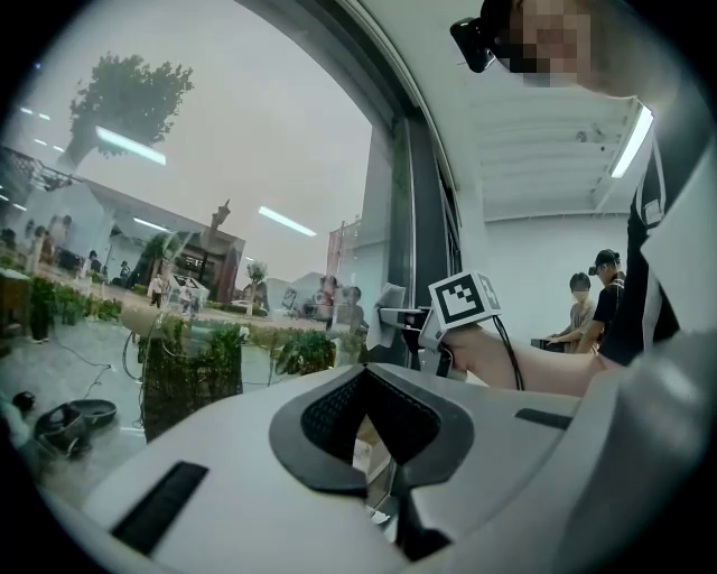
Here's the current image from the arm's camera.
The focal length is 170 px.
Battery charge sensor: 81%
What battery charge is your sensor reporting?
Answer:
My battery charge sensor is reporting 81%.
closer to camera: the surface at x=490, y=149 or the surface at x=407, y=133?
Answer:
the surface at x=407, y=133
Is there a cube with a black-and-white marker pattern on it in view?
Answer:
Yes, there is.
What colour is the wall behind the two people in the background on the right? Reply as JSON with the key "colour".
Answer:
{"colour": "white"}
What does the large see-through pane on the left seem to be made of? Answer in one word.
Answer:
Glass
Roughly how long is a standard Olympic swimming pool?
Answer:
An Olympic swimming pool is 50 metres long.
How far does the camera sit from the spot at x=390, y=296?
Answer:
31.1 cm
